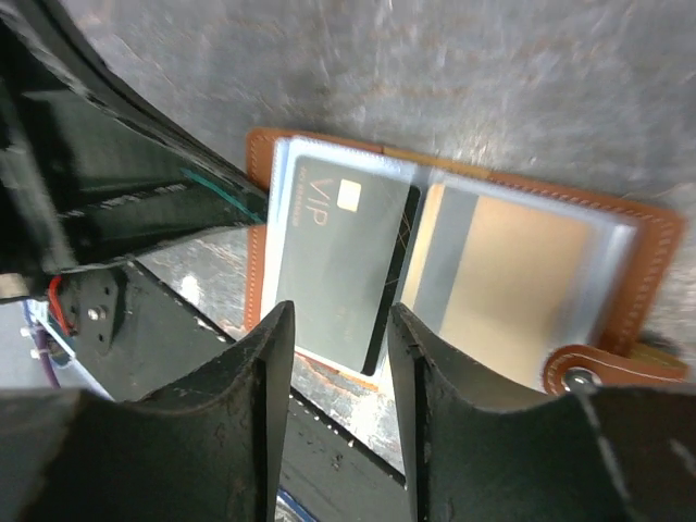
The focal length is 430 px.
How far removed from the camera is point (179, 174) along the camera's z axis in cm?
16.7

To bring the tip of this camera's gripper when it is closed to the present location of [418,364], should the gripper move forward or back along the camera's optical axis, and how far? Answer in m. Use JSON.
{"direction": "back", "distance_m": 0.058}

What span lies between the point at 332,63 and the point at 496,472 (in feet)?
0.565

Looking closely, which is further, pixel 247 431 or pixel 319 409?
pixel 319 409

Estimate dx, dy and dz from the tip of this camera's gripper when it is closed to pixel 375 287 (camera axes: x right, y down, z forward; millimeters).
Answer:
(14, -7, 24)

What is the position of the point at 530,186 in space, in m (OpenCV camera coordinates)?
(0.063, -0.026, 0.144)

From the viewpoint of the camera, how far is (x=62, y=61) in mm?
126

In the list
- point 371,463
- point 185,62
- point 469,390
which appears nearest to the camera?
point 469,390

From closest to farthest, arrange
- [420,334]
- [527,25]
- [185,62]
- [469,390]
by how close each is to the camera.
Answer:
[469,390] → [420,334] → [527,25] → [185,62]

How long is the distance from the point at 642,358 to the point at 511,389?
8.3 centimetres

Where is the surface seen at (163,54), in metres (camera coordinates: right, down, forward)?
(-0.104, -0.118, 0.240)

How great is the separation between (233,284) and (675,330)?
0.646 feet

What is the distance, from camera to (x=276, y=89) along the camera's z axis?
20.0 centimetres

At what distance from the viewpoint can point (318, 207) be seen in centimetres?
17.5

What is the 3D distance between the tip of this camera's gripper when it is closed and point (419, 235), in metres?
0.042

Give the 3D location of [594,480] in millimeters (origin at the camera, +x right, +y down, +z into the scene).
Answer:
(20, 17, 33)

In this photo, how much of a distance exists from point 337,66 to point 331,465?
19.1 centimetres

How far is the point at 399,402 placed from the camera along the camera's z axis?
0.118 m

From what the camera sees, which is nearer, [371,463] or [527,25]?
[527,25]

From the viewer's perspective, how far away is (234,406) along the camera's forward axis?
0.069 meters

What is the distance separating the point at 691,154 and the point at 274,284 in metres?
0.156

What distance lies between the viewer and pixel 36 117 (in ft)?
0.440

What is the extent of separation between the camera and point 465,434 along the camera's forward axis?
55 millimetres

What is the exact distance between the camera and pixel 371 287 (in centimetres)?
17.4

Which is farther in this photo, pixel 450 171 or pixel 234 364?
pixel 450 171

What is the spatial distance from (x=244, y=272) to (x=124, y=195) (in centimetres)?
8.1

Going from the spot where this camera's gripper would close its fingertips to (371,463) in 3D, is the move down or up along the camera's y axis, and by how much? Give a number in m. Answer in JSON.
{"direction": "down", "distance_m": 0.079}
